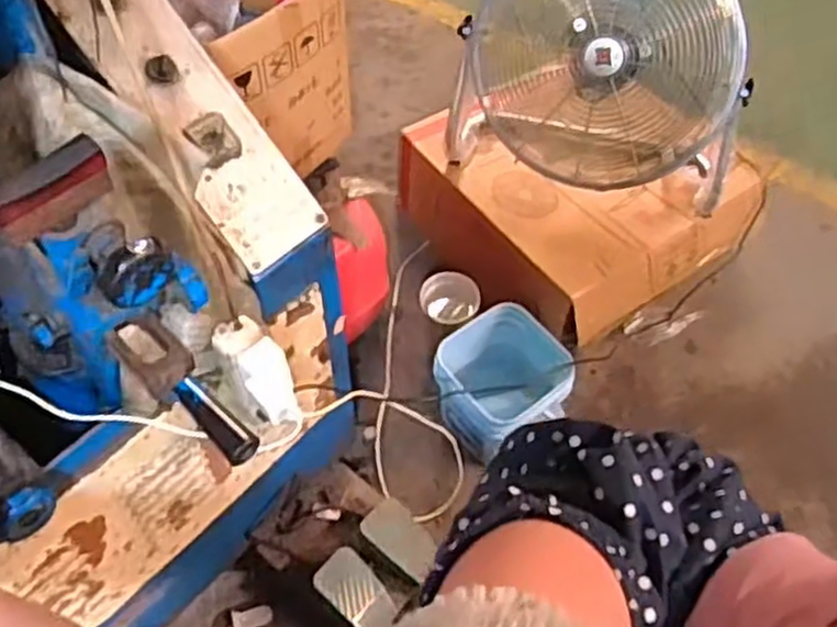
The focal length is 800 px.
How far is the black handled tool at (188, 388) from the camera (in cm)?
62.1
